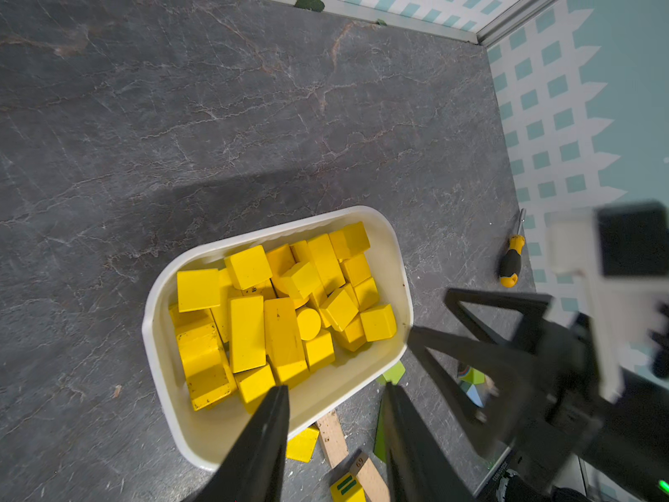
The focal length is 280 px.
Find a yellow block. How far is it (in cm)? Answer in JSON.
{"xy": [248, 264], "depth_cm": 24.6}
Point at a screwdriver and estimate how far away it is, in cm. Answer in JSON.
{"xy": [510, 262], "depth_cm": 52.7}
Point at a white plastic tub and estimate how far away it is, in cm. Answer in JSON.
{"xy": [206, 431], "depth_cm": 23.1}
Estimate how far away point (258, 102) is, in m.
0.311
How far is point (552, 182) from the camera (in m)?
0.584
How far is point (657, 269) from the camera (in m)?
0.131
